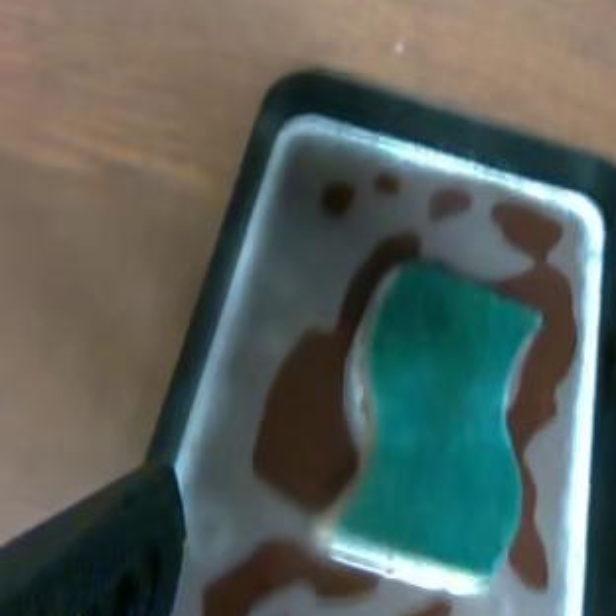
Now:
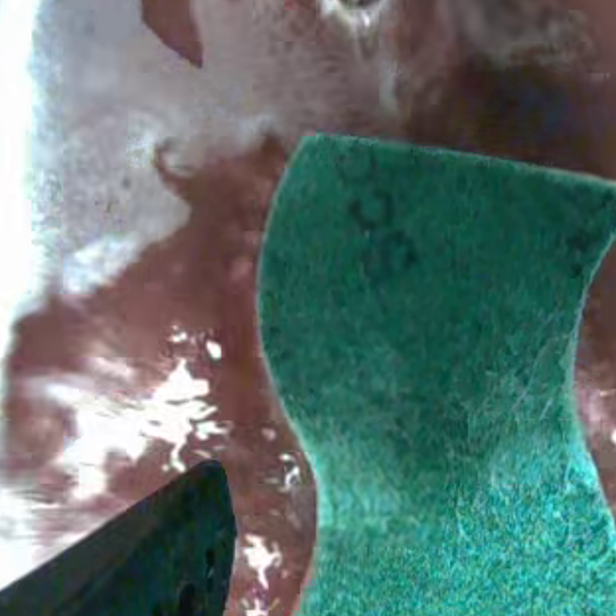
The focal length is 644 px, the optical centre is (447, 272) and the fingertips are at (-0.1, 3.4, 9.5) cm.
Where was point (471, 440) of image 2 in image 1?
[460, 411]
